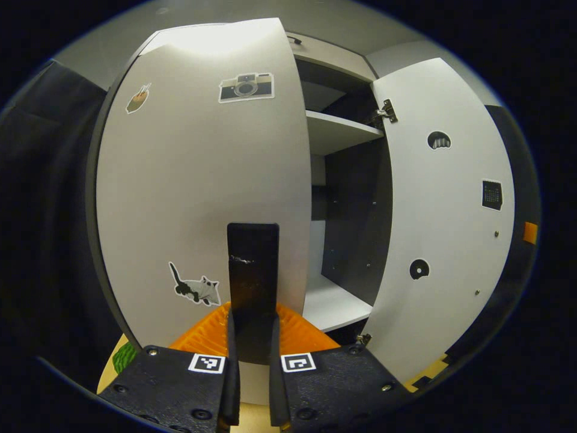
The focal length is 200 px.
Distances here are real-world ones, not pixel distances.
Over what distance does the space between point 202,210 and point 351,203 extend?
41.7 centimetres

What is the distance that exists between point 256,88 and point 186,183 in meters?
0.12

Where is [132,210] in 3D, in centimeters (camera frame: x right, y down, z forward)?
(-15.4, -0.8, 14.6)

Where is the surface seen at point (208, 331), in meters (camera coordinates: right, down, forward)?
(-0.043, 0.077, 0.086)

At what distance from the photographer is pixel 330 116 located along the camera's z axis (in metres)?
0.31

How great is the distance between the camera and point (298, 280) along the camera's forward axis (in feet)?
0.50

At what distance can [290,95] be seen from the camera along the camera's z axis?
0.14 metres

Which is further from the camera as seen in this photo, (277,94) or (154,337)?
(154,337)

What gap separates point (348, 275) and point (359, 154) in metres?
0.36

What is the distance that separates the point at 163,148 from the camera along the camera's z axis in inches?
5.47

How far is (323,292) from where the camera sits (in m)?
0.51

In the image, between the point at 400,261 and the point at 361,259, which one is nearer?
the point at 400,261

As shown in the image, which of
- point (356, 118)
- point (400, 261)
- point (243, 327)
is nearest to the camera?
point (243, 327)

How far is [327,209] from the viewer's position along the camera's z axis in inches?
23.51

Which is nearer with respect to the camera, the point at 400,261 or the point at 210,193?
the point at 210,193

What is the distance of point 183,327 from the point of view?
0.17 m

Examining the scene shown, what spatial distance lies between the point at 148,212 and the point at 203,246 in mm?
68

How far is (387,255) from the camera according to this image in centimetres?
36.3

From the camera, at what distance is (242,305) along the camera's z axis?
112mm

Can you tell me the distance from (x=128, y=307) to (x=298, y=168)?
288 millimetres

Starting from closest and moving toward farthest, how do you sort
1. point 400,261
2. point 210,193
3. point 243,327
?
point 243,327, point 210,193, point 400,261

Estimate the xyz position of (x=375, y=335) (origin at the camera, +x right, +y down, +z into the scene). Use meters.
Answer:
(0.230, 0.315, 0.343)

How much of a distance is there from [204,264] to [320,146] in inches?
17.23
